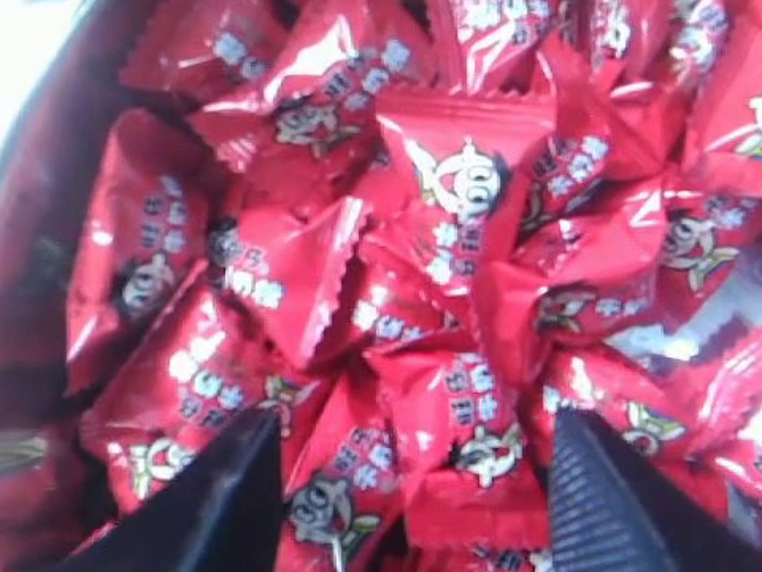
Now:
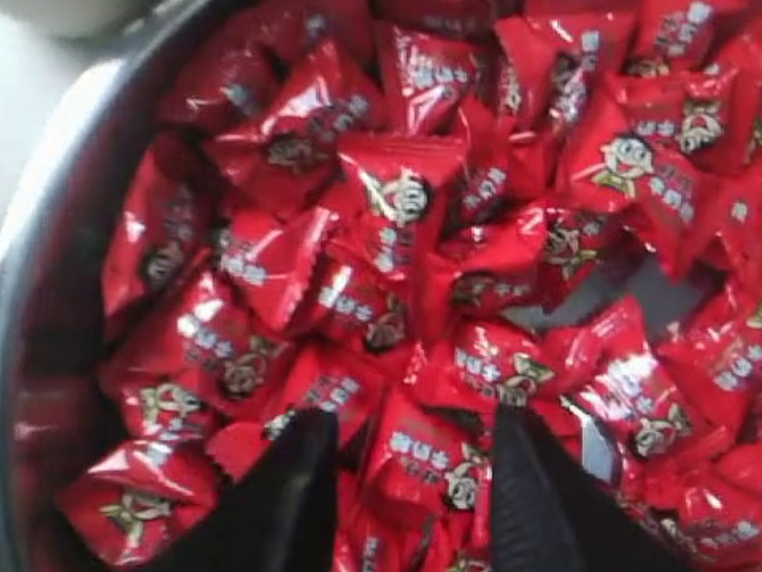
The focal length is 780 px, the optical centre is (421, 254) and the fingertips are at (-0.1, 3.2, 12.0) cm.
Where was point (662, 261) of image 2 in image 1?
out of view
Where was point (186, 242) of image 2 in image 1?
[175, 254]
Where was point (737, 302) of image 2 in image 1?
out of view
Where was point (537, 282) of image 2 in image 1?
[656, 295]
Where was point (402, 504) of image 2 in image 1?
out of view
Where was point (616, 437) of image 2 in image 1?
out of view
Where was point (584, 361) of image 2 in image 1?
[725, 412]
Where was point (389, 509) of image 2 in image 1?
out of view
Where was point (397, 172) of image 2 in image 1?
[459, 143]
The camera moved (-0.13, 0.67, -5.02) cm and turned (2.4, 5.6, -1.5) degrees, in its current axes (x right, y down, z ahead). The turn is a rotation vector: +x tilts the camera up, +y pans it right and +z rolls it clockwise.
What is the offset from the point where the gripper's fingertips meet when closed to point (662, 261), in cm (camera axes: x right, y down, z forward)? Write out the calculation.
In image 1: out of view, so can't triangulate
Depth ~ 18.2 cm
Right of the camera = (x - centre x) * depth / focal length = (662 - 421) * 18.2 / 780 = 5.6 cm
Down from the camera = (y - centre y) * depth / focal length = (261 - 254) * 18.2 / 780 = 0.2 cm
From the fingertips = (right, down, depth) - fingertips = (5.6, 0.2, 18.2) - (-0.1, 3.2, 12.0) = (5.7, -3.0, 6.2) cm
Is that point where the fingertips would close? no
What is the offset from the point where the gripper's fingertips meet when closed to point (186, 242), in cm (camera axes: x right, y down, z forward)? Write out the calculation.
In image 1: (175, 254)
Lens distortion: small
Without the rotation = (175, 254) rotated by (-2.4, -5.6, 1.5) degrees = (88, 280)
Shift in x = 88 - 186 = -98 px
Pixels from centre = 88 - 421 = -333 px
Depth = (focal length * move right - pixels from centre * move ahead) / shift = (780 * (-0.13) - (-333) * (-5.02)) / (-98) = (-101.4 - 1671.66) / (-98) = -1773.06 / (-98) = 18.1 cm
Right of the camera = (x - centre x) * depth / focal length = (186 - 421) * 18.1 / 780 = -5.5 cm
Down from the camera = (y - centre y) * depth / focal length = (242 - 254) * 18.1 / 780 = -0.3 cm
From the fingertips = (right, down, depth) - fingertips = (-5.5, -0.3, 18.1) - (-0.1, 3.2, 12.0) = (-5.4, -3.5, 6.1) cm
Is that point where the fingertips would close? no
